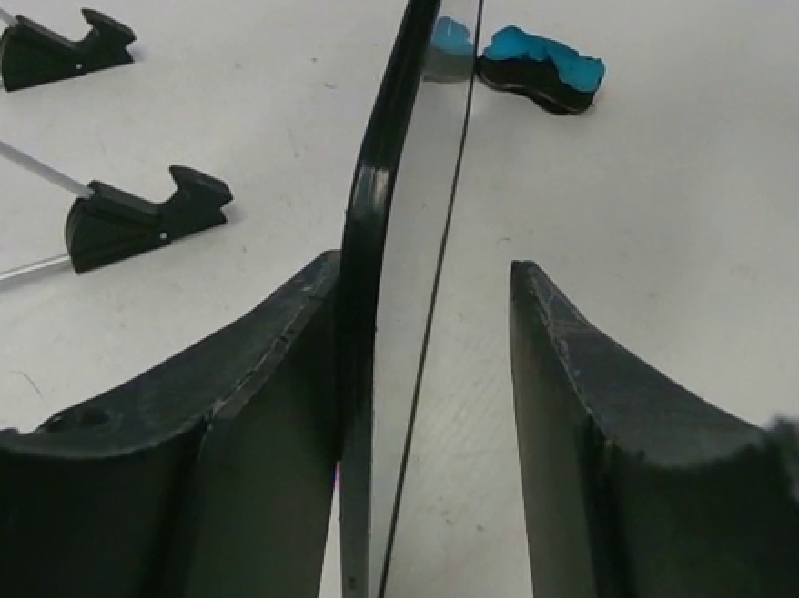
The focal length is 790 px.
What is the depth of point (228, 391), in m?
0.08
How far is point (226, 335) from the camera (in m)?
0.10
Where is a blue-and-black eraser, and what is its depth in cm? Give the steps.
Pixel: (532, 66)
Opposite edges: (487, 48), (594, 94)
Size in the image = √((594 - 487)² + (94 - 48)²) = 116 px
Physical size ≈ 7.0 cm
Depth = focal length × physical size / size in the image = 790 × 7.0 / 116 = 47.7 cm
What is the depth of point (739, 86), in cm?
52.2
